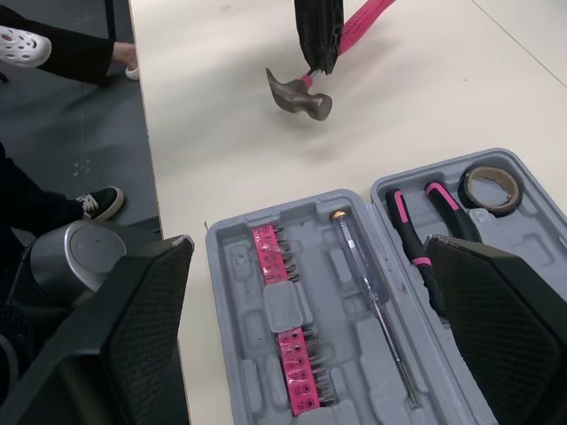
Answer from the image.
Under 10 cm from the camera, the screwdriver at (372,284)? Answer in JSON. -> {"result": false}
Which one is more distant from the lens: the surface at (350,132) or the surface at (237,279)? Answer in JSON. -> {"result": "surface at (350,132)"}
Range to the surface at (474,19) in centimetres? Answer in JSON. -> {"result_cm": 38}
